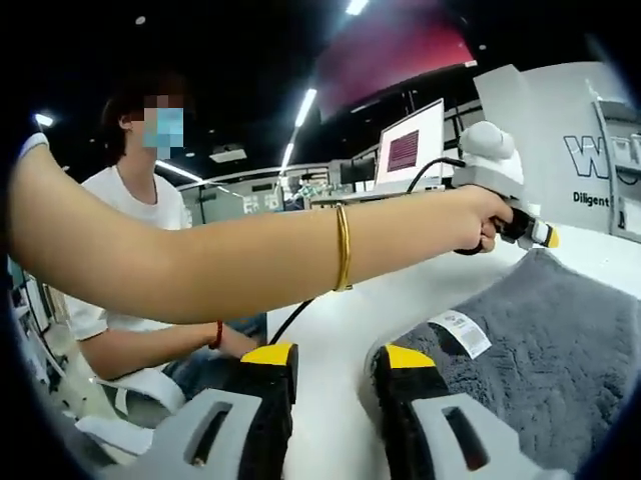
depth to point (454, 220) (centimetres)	15.4
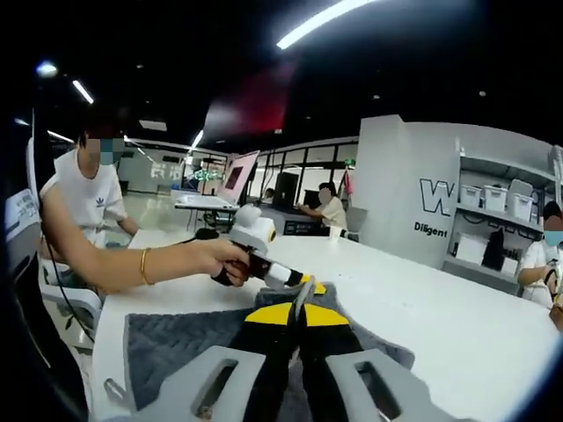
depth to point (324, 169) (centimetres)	432.6
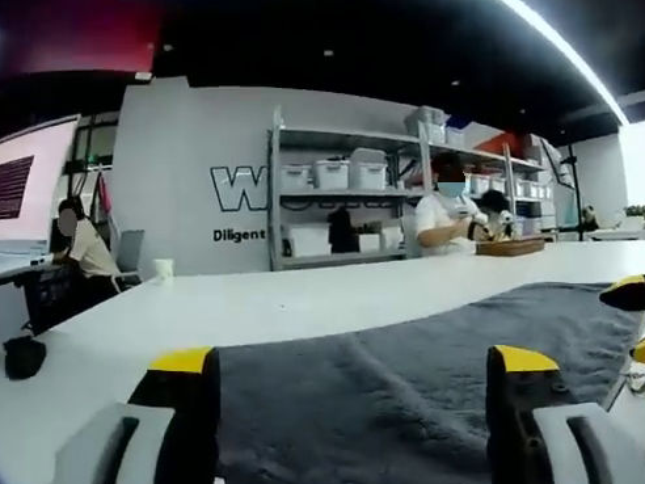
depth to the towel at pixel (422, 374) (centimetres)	23.6
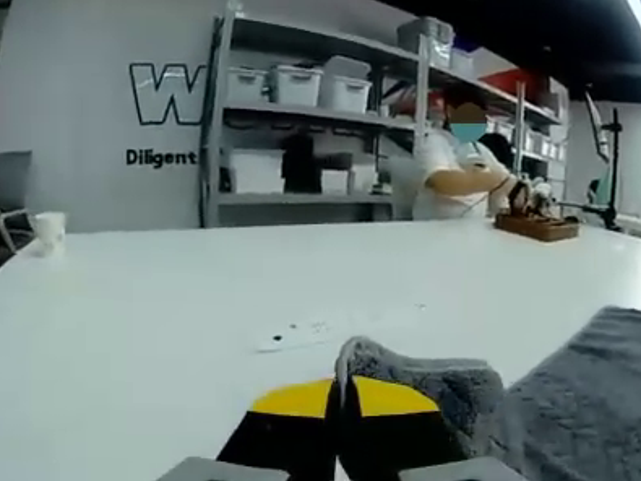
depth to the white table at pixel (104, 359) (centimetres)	29.0
